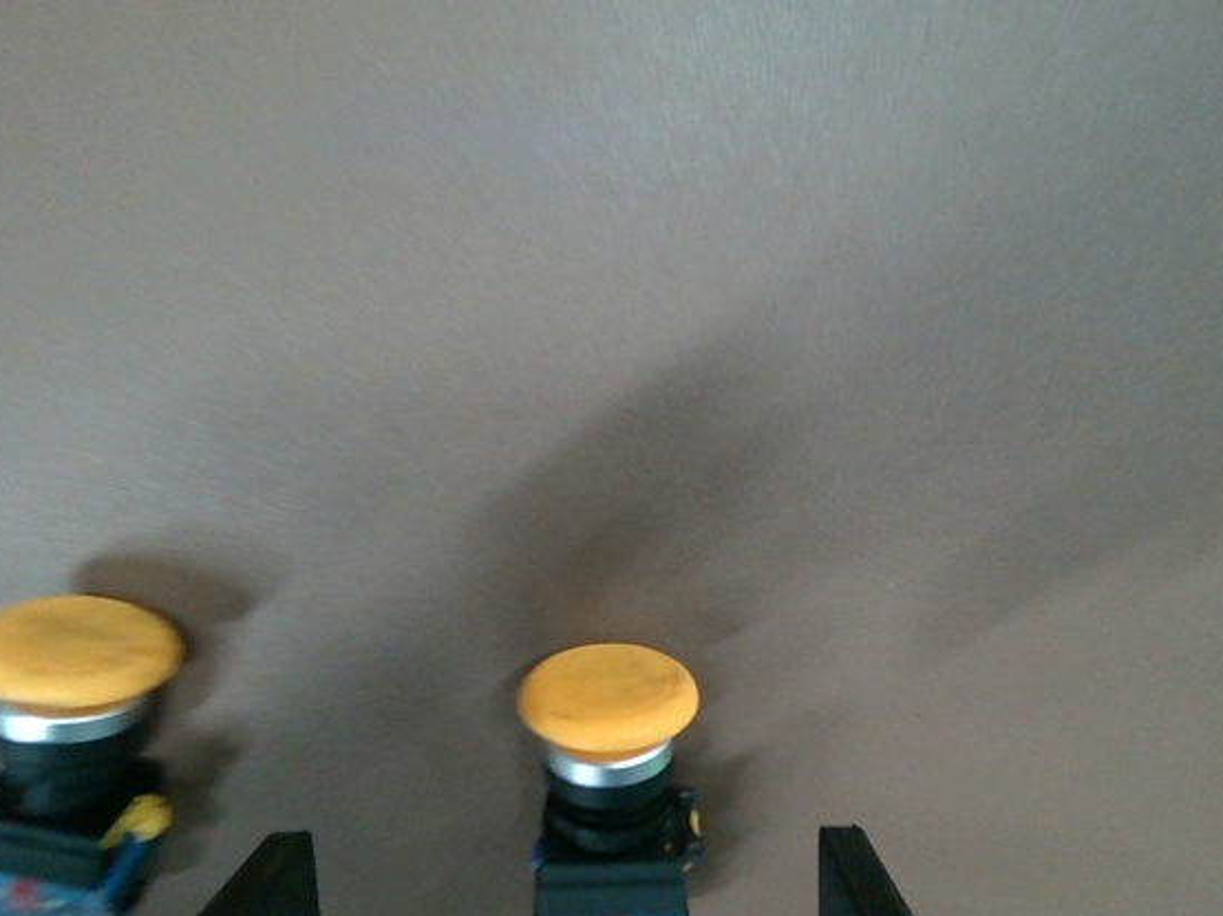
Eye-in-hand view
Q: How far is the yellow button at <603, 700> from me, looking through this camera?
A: The yellow button at <603, 700> sits about 18.0cm away.
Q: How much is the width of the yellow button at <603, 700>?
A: Roughly 2.7cm.
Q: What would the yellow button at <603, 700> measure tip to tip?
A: Around 3.8cm, longest side.
